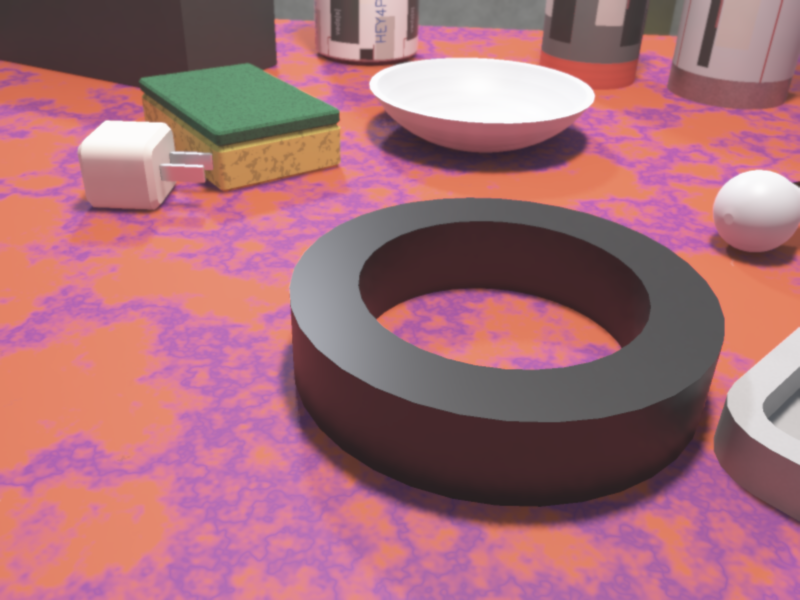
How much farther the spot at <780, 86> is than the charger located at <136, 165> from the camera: 14.2 cm.
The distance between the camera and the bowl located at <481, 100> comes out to 39.9 cm.
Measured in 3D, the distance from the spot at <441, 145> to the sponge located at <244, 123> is 9.4 cm.
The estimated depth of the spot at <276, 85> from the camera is 34.7 cm.
